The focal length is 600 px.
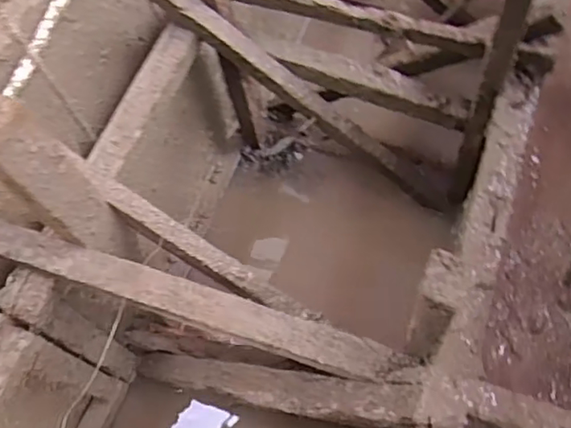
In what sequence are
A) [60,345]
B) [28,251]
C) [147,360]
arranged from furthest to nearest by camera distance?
[147,360] → [60,345] → [28,251]

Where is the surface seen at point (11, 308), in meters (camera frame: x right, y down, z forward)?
(-0.385, 0.133, 0.847)

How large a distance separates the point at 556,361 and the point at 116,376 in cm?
75.4

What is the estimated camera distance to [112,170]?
93.1 cm

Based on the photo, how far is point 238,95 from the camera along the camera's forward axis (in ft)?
4.114

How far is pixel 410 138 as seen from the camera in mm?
1513

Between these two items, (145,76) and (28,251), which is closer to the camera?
(28,251)

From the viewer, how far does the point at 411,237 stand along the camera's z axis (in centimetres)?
135.9

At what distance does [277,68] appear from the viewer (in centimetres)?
105.5

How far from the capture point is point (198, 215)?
1.328m

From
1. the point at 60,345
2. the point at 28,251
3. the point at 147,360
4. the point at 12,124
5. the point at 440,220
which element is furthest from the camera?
the point at 440,220

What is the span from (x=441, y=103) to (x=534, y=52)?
0.174 meters

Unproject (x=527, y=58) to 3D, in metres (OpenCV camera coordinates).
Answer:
(0.352, -0.227, 0.877)

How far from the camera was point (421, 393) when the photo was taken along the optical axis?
25.52 inches

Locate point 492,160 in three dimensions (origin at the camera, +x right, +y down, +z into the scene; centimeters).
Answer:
(29.6, -7.6, 85.9)

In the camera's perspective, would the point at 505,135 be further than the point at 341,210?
No

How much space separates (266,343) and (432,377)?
202mm

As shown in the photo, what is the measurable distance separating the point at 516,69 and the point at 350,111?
63.9cm

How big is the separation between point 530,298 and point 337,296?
647 mm

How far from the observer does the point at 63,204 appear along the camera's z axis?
0.752 metres

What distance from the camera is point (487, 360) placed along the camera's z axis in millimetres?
824

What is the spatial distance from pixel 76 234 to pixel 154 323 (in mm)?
443
